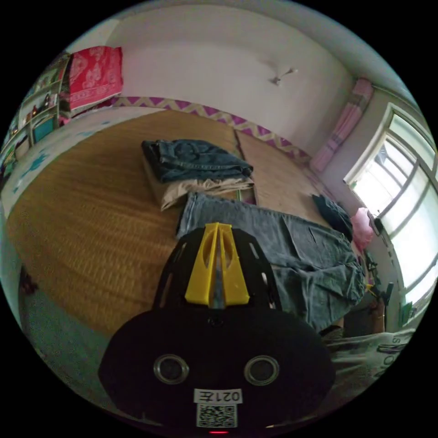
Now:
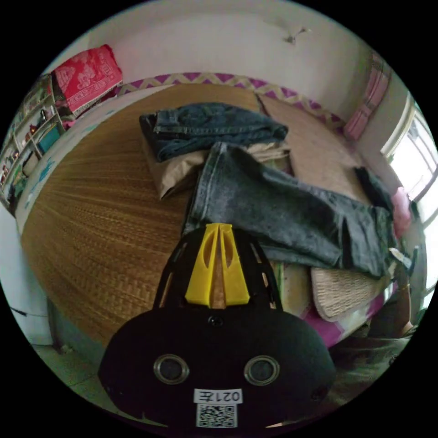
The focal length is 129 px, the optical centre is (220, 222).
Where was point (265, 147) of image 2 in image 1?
[235, 181]
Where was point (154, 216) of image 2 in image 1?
[154, 221]
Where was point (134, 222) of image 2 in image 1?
[137, 224]
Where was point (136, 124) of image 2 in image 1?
[134, 144]
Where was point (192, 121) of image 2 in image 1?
[185, 156]
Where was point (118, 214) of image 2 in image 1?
[123, 217]
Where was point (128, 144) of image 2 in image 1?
[128, 162]
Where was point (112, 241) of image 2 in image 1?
[118, 236]
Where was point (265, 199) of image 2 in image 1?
[232, 217]
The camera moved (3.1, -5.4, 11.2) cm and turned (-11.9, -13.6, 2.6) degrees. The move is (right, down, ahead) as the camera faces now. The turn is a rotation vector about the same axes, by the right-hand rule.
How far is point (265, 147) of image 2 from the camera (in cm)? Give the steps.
Same point in image 1: (235, 181)
Lens distortion: too large to triangulate
Estimated depth: about 33.1 cm
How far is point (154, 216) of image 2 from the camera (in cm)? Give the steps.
Same point in image 1: (154, 221)
Lens distortion: too large to triangulate
Estimated depth: about 24.0 cm
